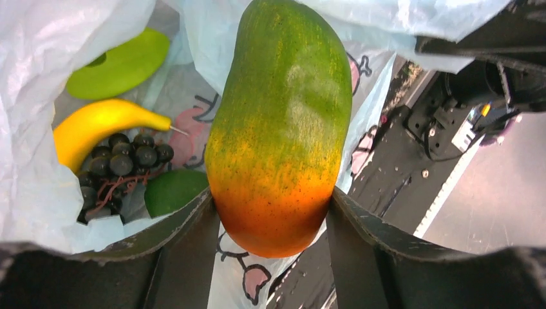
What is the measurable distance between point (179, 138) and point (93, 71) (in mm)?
95

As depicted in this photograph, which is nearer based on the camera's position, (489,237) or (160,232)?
(160,232)

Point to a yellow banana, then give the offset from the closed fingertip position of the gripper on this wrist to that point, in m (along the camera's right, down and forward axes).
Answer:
(97, 125), offset (-0.161, -0.046, 0.101)

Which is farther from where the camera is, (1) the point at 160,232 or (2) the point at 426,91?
(2) the point at 426,91

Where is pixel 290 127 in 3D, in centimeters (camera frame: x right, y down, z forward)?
(0.5, -1.1, 11.0)

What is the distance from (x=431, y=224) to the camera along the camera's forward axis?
37.1 cm

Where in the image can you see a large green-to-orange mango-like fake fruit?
[284, 123]

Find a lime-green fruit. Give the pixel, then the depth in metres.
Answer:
(118, 64), 0.249 metres

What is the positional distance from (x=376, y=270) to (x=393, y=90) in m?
0.347

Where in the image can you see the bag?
(33, 96)

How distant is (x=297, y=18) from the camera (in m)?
0.111

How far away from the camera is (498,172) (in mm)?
400

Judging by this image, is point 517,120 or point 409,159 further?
point 517,120

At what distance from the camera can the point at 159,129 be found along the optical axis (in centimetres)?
27.9

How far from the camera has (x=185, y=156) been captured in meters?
0.295

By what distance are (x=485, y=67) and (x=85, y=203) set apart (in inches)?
16.62

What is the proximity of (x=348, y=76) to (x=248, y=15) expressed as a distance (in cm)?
5.1

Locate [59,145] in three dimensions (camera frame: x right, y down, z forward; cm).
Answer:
(-18.7, -0.9, 23.7)

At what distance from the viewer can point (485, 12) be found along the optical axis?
0.100 m

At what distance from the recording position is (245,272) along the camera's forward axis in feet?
0.534

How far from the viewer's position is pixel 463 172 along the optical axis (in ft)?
1.261
